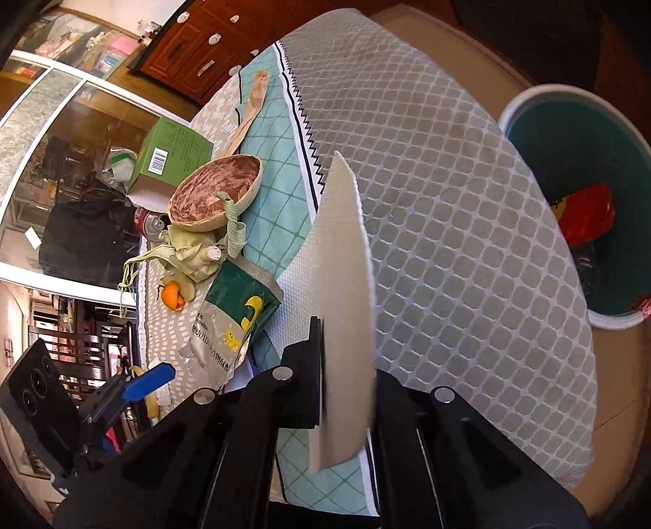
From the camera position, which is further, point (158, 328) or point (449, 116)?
point (158, 328)

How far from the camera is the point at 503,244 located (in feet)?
0.35

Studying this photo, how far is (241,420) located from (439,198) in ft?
0.47

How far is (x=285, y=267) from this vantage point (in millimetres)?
191

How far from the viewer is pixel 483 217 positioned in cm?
11.4

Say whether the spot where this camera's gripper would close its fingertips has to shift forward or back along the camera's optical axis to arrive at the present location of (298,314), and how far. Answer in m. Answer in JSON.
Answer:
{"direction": "forward", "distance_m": 0.032}

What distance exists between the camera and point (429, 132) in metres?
0.14

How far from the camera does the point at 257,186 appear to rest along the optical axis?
0.21 m

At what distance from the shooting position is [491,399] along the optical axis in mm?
93

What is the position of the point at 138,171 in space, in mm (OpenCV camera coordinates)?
(-207, -103, 214)

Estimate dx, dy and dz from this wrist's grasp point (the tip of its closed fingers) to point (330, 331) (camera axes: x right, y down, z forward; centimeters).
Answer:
(0.2, -0.7, -2.2)

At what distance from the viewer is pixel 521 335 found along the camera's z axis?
0.302 feet

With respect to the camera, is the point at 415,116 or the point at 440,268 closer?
the point at 440,268

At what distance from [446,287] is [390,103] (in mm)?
141

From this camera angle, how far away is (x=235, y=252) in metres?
0.20

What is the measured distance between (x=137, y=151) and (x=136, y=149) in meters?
0.02

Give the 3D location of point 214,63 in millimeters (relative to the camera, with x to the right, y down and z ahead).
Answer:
(-543, -1000, 875)

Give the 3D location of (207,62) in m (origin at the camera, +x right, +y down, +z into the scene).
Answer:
(-0.574, -0.999, 0.859)

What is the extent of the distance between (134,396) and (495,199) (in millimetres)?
311

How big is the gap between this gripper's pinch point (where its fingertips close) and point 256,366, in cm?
9.1

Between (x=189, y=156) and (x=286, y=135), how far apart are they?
13.9cm

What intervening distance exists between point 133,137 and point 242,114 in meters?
0.96

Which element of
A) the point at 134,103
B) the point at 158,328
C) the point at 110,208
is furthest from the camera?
the point at 110,208

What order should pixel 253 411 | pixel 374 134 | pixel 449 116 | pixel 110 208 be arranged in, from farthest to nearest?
pixel 110 208 → pixel 374 134 → pixel 449 116 → pixel 253 411

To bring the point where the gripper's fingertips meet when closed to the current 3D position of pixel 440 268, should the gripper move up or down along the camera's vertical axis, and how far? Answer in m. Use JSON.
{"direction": "up", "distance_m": 0.033}

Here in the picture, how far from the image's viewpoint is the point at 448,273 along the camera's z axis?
122mm

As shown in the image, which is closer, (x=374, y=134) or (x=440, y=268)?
(x=440, y=268)
